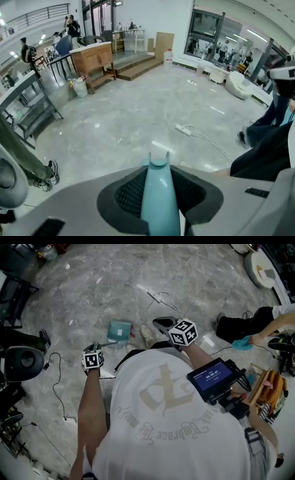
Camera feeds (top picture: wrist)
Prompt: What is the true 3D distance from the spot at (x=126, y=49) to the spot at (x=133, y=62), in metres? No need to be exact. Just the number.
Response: 1.7

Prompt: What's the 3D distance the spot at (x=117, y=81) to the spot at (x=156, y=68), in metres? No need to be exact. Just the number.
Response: 1.2

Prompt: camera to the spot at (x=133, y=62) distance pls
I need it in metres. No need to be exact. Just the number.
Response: 2.1

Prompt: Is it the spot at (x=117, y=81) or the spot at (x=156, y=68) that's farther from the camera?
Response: spot at (x=156, y=68)

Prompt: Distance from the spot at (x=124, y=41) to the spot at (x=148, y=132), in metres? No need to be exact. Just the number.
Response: 3.8

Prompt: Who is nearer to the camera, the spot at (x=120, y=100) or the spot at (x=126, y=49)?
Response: spot at (x=120, y=100)

